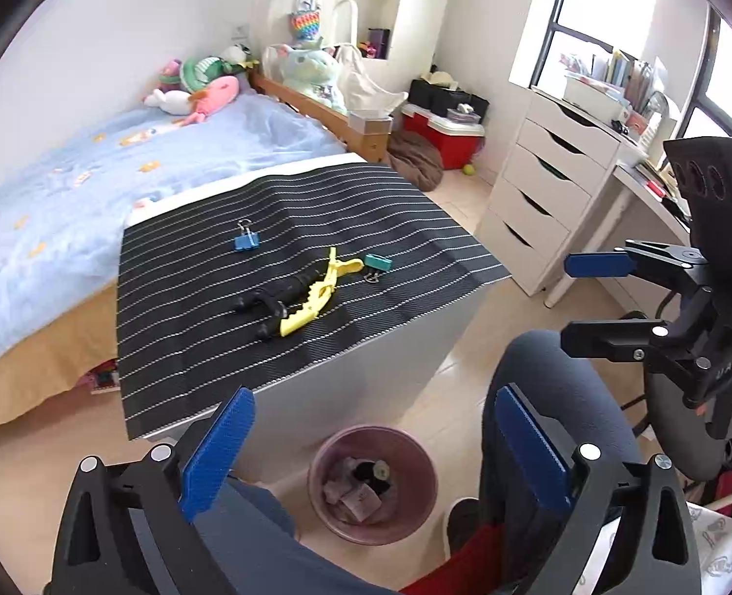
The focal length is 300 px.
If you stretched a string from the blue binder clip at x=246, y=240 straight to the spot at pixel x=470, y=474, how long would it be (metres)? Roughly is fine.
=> around 0.69 metres
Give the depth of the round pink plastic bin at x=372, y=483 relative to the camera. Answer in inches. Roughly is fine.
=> around 21 inches
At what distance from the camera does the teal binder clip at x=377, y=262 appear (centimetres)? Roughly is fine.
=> around 30 centimetres
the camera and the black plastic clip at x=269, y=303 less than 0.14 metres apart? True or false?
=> false
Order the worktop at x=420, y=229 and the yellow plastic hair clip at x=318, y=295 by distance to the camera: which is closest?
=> the yellow plastic hair clip
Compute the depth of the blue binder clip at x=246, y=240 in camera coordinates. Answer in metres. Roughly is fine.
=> around 0.30 metres
